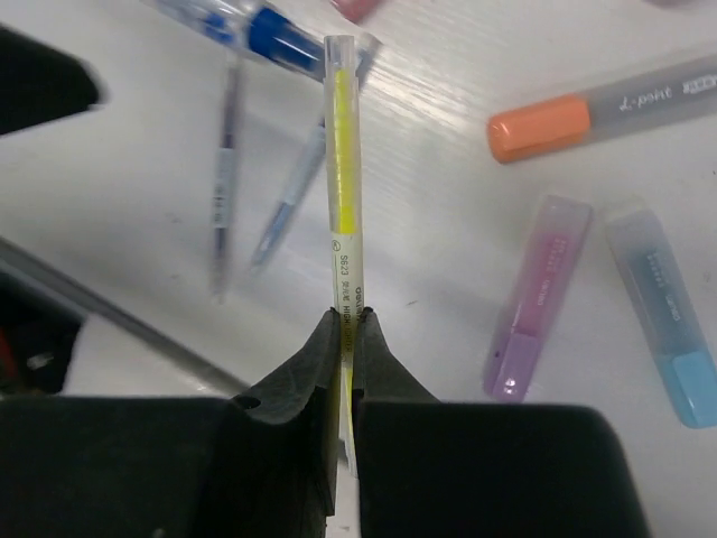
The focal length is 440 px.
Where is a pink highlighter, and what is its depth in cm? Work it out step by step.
Location: (556, 240)
Opposite edges: (513, 291), (558, 308)
Span in the image = √((558 - 513)² + (308 - 291)²) = 48 px
Physical span ≈ 2.4 cm
Distance = focal length × physical span / span in the image = 440 × 2.4 / 48 = 22.0 cm
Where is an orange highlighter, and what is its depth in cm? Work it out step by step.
Location: (666, 95)
Opposite edges: (599, 87), (612, 137)
Span in the image = √((612 - 599)² + (137 - 87)²) = 52 px
Physical span ≈ 2.4 cm
Distance = focal length × physical span / span in the image = 440 × 2.4 / 52 = 20.3 cm
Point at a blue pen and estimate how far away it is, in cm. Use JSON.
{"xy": [645, 260], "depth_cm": 21.3}
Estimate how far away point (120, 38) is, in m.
0.265
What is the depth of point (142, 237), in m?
0.294
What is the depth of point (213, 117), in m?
0.262
